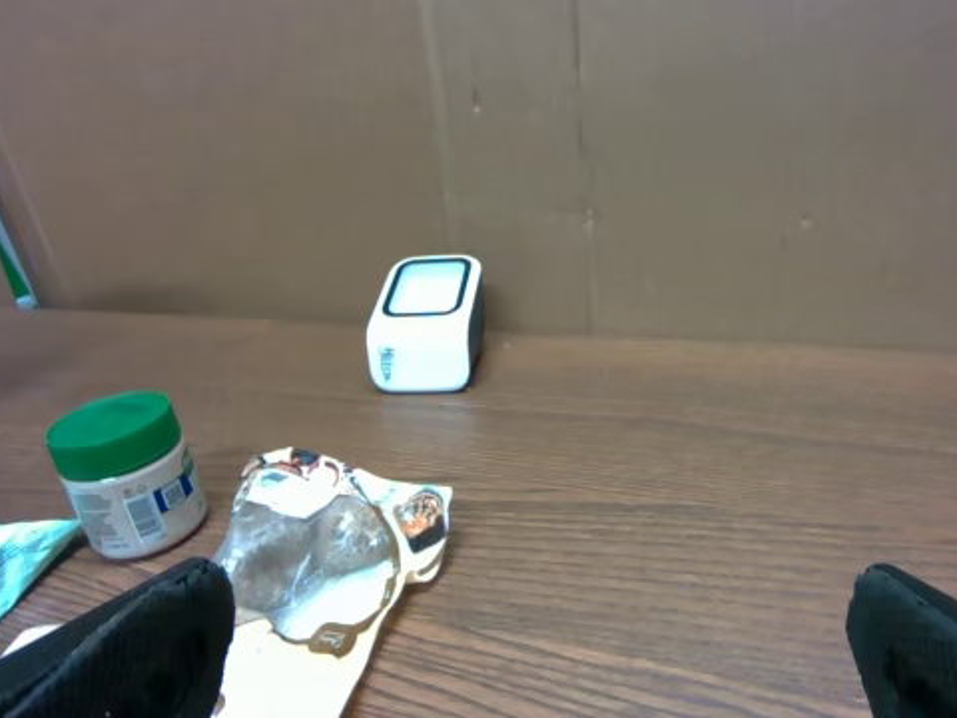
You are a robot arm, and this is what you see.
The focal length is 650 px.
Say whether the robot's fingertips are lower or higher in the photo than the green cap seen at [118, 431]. Lower.
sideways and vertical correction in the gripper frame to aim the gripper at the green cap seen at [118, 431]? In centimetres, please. 24.8 centimetres left, 12.3 centimetres down.
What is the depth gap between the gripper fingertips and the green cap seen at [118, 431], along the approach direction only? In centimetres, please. About 24.6 centimetres.
